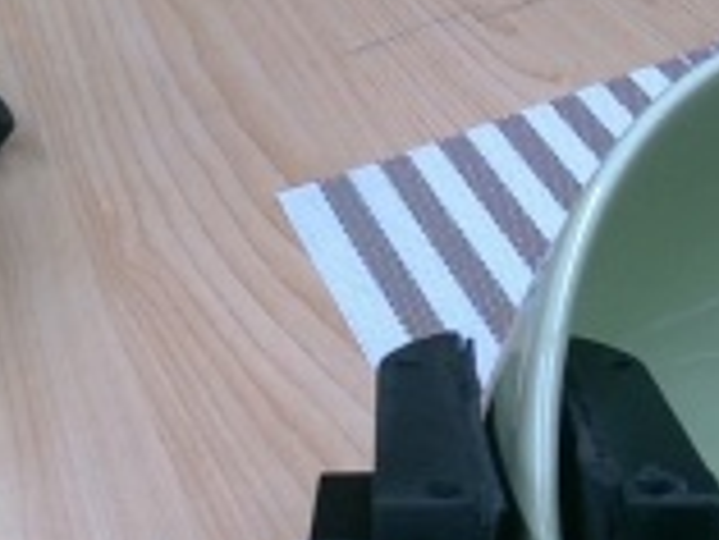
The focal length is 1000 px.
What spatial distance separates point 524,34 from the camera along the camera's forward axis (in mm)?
393

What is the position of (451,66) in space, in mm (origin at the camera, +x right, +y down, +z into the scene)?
(36, -77, 384)

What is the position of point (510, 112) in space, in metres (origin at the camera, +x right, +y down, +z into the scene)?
(0.055, -0.057, 0.364)

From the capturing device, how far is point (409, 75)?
1.251 feet

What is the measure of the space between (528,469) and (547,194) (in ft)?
0.852

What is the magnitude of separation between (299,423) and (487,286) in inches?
2.92

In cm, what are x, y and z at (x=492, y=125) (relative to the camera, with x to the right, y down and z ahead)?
(4.8, -5.1, 36.0)

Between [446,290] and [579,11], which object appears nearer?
[446,290]

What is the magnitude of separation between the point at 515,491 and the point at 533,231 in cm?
24.8

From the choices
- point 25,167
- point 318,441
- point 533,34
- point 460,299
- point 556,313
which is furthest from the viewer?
point 533,34

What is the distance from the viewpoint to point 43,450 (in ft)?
0.941

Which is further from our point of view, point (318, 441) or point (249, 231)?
point (249, 231)

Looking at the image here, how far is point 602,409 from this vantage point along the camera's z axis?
0.086 m

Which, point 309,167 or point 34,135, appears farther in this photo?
point 34,135

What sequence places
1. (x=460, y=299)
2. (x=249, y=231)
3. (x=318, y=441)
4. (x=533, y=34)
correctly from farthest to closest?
(x=533, y=34)
(x=249, y=231)
(x=460, y=299)
(x=318, y=441)

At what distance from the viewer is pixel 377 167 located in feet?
1.149

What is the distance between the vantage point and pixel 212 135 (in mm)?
369

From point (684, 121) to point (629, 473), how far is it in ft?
0.227

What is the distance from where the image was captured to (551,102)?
0.366 m

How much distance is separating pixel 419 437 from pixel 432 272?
0.234 m

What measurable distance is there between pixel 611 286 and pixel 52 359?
20.5cm

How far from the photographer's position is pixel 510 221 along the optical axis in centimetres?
32.8

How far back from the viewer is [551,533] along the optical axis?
80mm
